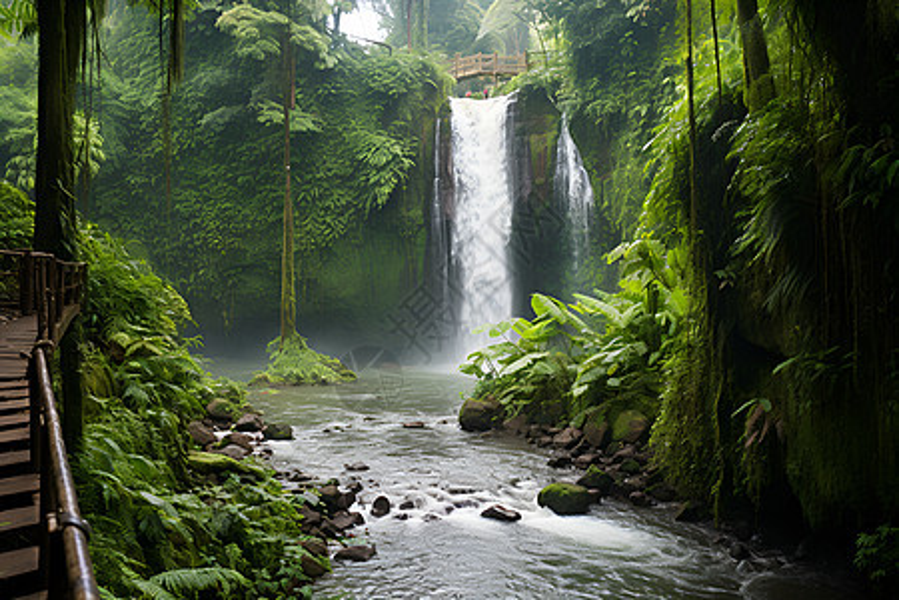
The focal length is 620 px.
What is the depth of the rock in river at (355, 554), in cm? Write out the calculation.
Edge pixels: (334, 554), (376, 554)
Real span ≈ 36.5 cm
Span in the image = 376 - 334 = 42 px
Depth = focal length × real span / span in the image = 620 × 36.5 / 42 = 538.8 cm
